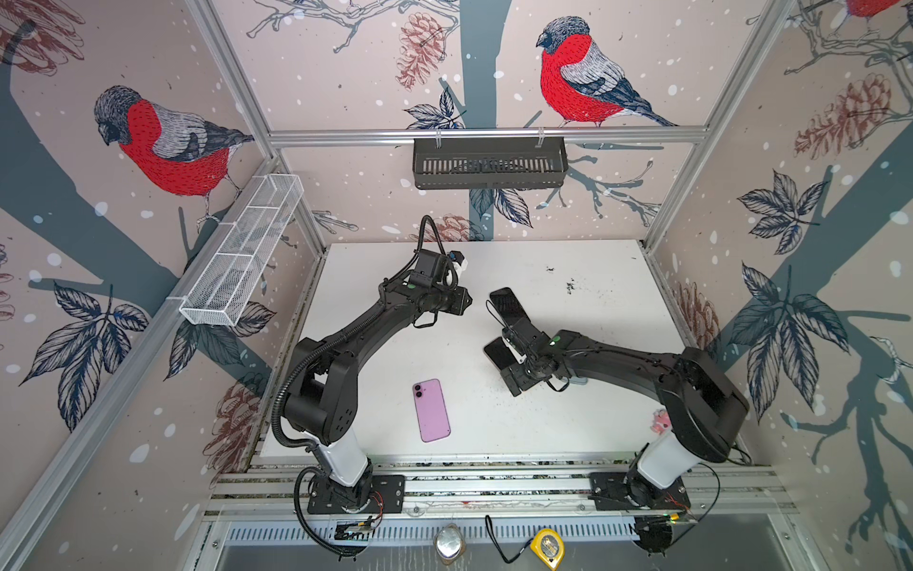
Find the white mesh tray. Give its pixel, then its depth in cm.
(217, 297), 71.1 cm
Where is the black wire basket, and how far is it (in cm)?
(436, 164), 95.8 cm
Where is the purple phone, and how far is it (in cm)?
(432, 419), 85.5 cm
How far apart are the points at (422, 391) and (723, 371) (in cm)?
79.3
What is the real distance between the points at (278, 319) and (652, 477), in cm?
100.8
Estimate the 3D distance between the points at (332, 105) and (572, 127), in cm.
64.6
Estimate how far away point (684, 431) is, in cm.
46.5
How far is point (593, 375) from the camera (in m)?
0.583
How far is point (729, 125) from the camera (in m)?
0.893
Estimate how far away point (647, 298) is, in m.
1.088
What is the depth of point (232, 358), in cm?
83.3
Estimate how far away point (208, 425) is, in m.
0.772
